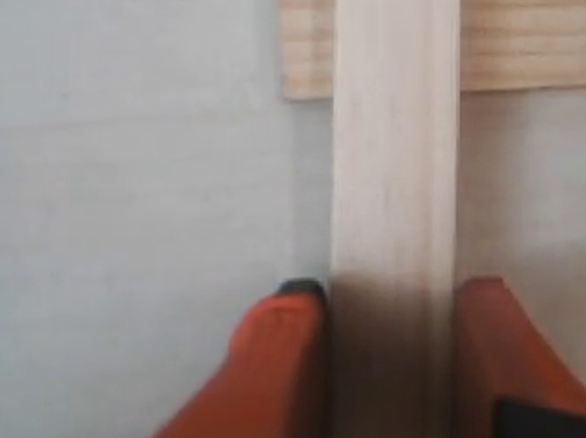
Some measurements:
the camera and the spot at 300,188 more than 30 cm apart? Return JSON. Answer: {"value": false}
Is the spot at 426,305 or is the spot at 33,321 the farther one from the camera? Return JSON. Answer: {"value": "spot at 33,321"}
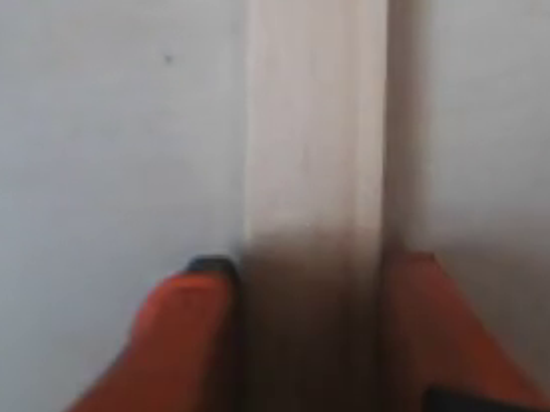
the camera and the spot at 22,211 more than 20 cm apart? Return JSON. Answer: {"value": false}
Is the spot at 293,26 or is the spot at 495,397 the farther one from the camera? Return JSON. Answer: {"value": "spot at 293,26"}
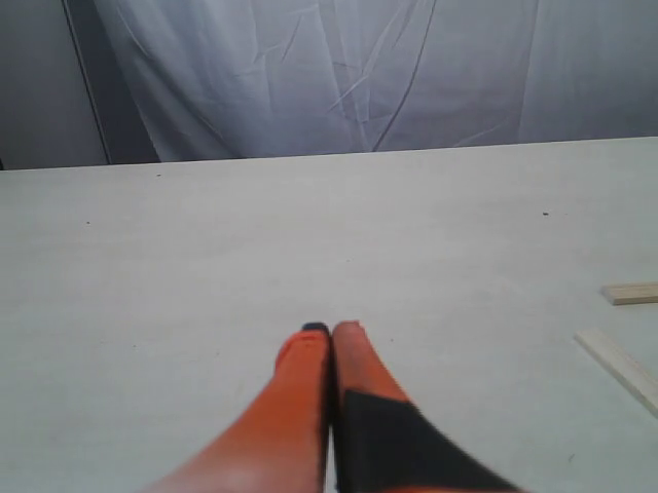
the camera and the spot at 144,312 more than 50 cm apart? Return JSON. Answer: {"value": false}
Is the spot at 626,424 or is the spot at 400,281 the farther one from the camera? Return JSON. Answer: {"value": "spot at 400,281"}
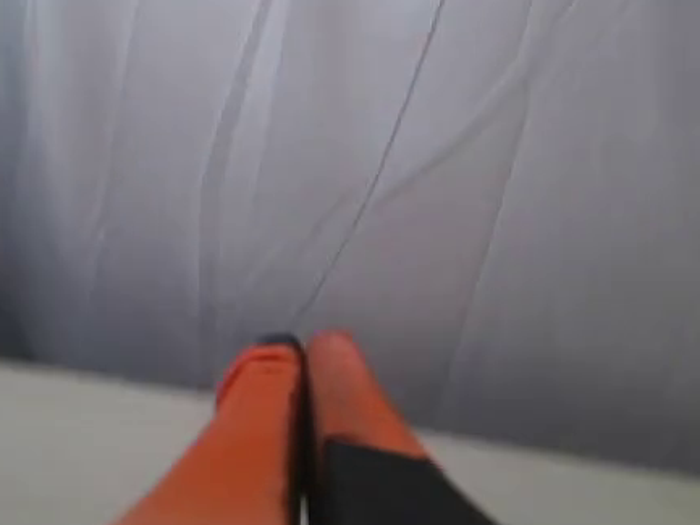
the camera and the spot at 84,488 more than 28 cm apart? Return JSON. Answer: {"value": true}
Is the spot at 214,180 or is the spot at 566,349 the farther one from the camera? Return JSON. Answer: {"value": "spot at 566,349"}
